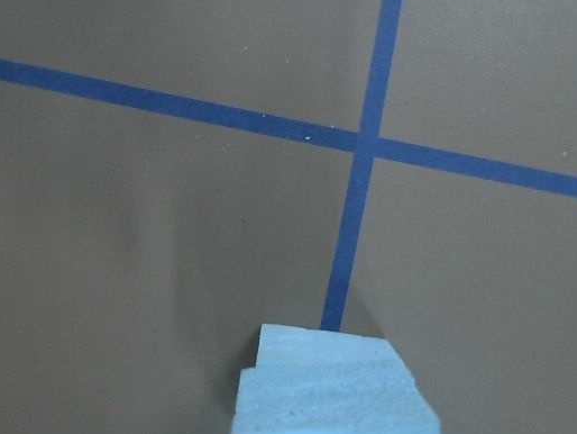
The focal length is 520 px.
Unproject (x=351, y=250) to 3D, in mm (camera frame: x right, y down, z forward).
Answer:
(31, 16, 256)

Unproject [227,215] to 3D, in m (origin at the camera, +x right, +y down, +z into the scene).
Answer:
(-0.030, -0.001, 0.254)

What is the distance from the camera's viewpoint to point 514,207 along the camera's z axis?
257 millimetres

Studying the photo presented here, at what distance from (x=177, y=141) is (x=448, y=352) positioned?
0.169 m

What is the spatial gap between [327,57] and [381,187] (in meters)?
0.068

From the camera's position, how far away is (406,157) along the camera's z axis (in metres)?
0.255

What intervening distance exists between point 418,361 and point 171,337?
122 millimetres

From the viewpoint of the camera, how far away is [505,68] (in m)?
0.254

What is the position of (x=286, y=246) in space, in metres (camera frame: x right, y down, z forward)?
(-0.001, 0.015, 0.256)

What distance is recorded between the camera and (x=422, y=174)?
0.255 metres

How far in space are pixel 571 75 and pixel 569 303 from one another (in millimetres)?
114

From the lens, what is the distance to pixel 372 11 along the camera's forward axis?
0.251m

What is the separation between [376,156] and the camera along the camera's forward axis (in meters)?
0.255

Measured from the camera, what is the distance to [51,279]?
0.254m

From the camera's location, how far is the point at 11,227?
0.827 feet

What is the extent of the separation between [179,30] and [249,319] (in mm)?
144

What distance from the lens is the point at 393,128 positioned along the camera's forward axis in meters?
0.254

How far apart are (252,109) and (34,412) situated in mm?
179
